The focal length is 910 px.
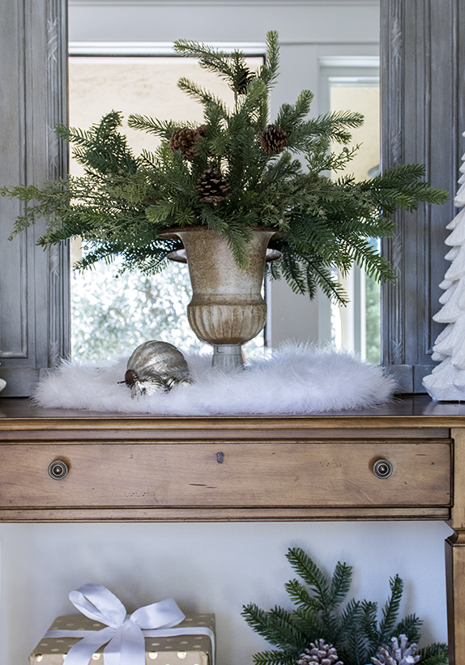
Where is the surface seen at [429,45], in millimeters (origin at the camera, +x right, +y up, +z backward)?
(436, 635, -1980)

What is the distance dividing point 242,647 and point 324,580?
10.3 inches

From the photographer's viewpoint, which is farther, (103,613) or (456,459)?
(103,613)

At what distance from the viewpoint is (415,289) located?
203 cm

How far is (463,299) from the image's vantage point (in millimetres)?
1802

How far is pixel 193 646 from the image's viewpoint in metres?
1.79

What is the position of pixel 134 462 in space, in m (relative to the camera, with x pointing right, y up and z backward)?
(-0.17, -0.22, -1.60)

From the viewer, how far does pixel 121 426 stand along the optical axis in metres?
1.56

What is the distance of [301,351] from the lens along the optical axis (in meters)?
1.92

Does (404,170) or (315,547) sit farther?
(315,547)

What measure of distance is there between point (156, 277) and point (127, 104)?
38 cm

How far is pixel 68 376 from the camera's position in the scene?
177cm

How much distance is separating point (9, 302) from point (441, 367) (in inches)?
36.9

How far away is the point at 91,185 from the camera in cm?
179

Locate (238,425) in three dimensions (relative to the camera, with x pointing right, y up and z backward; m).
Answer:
(0.01, -0.16, -1.58)

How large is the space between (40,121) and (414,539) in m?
1.26

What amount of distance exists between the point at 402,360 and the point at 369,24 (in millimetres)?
752

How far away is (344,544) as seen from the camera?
6.94 feet

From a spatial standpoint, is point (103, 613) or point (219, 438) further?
point (103, 613)

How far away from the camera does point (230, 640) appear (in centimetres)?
212

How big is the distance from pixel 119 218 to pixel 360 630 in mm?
1016
